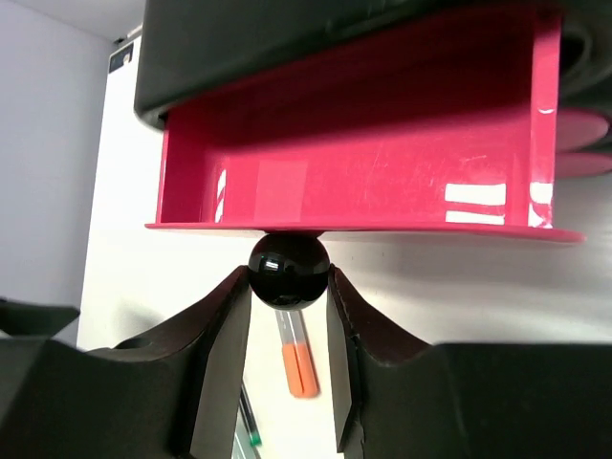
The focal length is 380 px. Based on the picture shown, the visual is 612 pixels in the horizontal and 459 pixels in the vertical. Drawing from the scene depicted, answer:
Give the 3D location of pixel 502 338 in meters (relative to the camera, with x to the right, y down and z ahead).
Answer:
(0.119, 0.063, 0.226)

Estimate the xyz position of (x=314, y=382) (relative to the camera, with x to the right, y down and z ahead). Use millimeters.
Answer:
(7, 123, 314)

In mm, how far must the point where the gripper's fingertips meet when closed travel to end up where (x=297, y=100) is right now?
78

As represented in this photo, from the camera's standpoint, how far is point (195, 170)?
20.1 centimetres

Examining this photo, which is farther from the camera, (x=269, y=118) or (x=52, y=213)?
(x=52, y=213)

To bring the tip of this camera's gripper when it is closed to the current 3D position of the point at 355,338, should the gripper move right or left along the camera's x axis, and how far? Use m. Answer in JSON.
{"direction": "right", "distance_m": 0.017}

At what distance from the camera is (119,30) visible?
69.6 cm

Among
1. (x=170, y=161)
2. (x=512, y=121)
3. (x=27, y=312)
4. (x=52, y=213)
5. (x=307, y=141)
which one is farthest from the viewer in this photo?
(x=52, y=213)

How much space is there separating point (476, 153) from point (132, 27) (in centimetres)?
76.0

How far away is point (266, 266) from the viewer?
130 millimetres

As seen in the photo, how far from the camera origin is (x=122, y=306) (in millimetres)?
598

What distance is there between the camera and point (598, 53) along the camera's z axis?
9.3 cm

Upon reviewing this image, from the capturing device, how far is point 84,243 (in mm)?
775

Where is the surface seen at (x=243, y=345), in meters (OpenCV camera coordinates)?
(-0.021, 0.038, 0.128)

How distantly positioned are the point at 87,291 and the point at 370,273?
634 millimetres

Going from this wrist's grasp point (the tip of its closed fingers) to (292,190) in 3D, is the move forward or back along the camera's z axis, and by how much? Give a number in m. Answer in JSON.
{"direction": "forward", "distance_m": 0.021}

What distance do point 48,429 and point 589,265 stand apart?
0.242 meters

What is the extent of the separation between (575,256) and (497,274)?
42 mm

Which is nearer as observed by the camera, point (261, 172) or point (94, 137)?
point (261, 172)

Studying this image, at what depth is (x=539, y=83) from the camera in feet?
0.281

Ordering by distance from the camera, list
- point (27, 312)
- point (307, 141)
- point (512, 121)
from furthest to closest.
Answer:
point (27, 312)
point (307, 141)
point (512, 121)

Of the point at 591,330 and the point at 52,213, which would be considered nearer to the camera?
the point at 591,330

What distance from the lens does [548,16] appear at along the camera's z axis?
86mm

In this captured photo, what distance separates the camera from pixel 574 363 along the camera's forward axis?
3.3 cm

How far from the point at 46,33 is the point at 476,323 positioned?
86.6 centimetres

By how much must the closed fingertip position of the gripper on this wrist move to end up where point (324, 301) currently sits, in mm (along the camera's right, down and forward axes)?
(22, 40, 171)

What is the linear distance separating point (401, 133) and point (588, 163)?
109 millimetres
